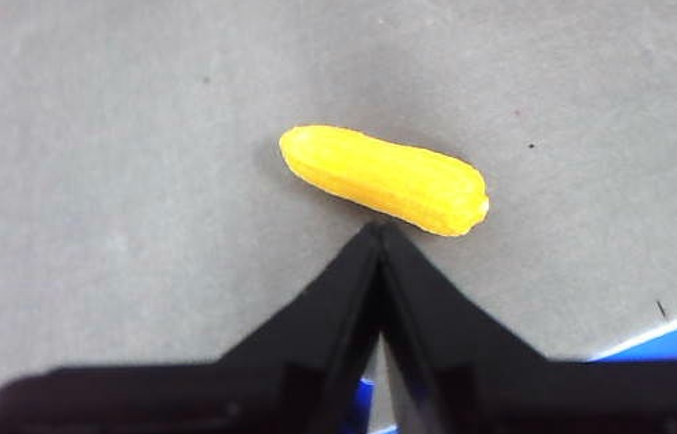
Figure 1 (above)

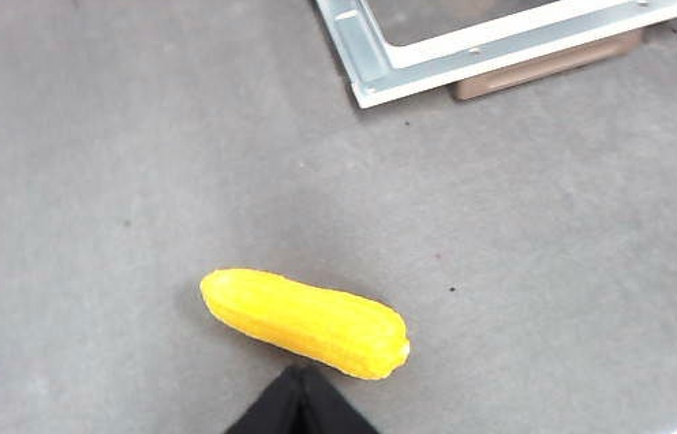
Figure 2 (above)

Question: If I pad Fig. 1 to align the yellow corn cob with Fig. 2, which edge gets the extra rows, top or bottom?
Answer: Top

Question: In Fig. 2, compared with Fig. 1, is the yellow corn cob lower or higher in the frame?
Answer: Lower

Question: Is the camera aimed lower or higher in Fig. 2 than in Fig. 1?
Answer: Higher

